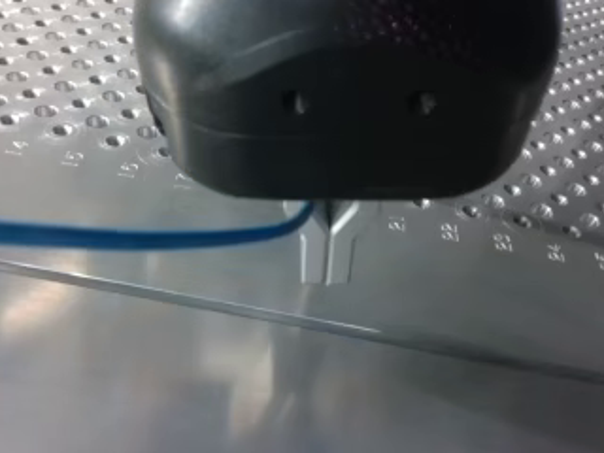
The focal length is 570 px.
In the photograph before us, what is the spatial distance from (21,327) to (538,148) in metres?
0.23

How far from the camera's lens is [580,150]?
0.28m

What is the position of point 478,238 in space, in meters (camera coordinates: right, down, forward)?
(0.065, 0.005, 0.215)

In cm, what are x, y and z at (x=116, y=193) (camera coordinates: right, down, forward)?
(-6.4, -1.1, 19.6)

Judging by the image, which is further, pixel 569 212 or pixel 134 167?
pixel 569 212

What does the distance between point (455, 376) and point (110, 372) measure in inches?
3.78

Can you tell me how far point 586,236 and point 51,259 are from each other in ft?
0.64

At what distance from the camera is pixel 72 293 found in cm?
16.2

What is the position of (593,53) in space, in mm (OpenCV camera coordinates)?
(185, -109, 375)

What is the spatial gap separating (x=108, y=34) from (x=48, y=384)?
0.632 feet

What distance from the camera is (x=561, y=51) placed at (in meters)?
0.37

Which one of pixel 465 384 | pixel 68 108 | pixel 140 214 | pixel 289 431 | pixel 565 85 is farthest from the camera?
pixel 565 85

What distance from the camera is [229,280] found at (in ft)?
0.58

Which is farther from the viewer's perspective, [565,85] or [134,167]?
[565,85]

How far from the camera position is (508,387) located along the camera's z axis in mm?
167

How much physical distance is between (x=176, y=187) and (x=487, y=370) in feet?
0.39

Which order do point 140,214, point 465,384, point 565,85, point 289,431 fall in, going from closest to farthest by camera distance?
point 289,431, point 465,384, point 140,214, point 565,85

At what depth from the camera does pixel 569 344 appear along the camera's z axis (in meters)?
0.18

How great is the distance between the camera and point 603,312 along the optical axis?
198mm

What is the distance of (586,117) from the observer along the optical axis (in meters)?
0.31

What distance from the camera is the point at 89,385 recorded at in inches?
5.58

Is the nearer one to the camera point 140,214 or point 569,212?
point 140,214

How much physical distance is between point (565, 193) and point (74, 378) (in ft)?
0.68
